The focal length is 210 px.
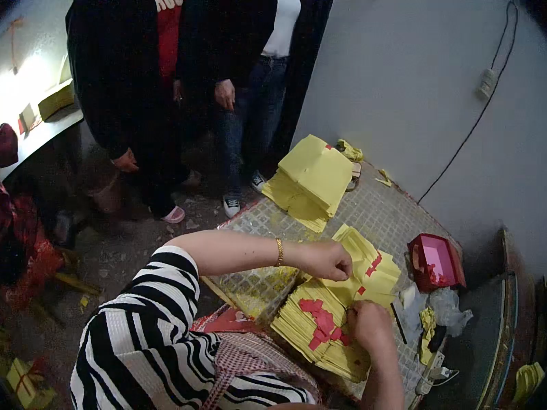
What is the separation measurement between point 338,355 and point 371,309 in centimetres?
10.3

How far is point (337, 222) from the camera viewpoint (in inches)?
24.80

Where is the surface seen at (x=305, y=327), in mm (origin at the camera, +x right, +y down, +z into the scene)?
(55, 207, 312)

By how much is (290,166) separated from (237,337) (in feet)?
1.44

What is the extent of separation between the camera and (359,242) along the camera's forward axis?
47.0 centimetres

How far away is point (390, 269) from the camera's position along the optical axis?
43.9cm

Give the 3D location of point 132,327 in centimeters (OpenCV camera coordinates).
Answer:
(-12.9, 11.3, 13.6)

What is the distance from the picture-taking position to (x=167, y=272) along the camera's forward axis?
22.7 centimetres

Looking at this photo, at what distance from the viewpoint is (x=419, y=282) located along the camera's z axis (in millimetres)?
524

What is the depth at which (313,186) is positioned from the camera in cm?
53.1

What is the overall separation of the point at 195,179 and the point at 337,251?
1.08 meters

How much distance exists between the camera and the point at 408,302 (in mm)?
474

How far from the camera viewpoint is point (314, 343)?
297 millimetres

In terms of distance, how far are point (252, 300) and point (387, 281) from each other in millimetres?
313

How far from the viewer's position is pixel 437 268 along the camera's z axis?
57.4 centimetres

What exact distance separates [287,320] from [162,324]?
0.22 meters

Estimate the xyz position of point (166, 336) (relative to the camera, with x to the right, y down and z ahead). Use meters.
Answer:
(-0.108, 0.134, 0.164)
